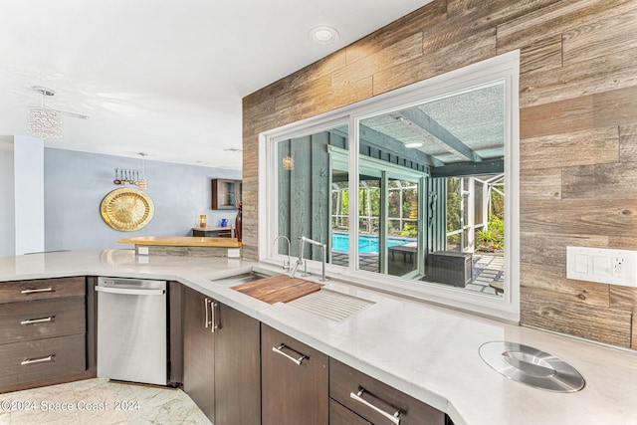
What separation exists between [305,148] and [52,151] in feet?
16.4

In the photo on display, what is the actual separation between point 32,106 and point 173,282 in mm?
2536

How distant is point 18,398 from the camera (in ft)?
6.59

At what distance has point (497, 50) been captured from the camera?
122 cm

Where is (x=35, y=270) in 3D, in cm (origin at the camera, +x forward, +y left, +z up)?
(207, 205, -42)

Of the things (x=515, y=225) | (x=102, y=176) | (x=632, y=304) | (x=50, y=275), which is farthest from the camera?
(x=102, y=176)

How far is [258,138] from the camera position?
2.51m

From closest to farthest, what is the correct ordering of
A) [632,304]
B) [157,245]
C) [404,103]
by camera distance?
[632,304] < [404,103] < [157,245]

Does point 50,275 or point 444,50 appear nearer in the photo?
point 444,50

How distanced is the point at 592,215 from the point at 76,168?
21.8 feet

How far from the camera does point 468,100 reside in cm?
146

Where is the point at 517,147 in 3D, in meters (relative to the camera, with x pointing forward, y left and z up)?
(1.19, -0.83, 0.27)

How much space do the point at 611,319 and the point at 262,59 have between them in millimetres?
2231

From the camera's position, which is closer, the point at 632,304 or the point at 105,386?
the point at 632,304

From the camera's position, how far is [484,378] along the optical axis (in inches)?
31.6

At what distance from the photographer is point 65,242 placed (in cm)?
495

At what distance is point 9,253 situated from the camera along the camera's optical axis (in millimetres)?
4555

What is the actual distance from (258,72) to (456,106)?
144cm

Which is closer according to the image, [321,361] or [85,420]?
[321,361]

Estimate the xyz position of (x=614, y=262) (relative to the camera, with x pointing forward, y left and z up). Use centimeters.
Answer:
(97, -100, -17)

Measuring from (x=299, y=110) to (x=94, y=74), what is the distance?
5.23ft

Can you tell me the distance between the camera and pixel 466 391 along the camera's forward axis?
746 mm

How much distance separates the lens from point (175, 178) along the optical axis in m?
6.36
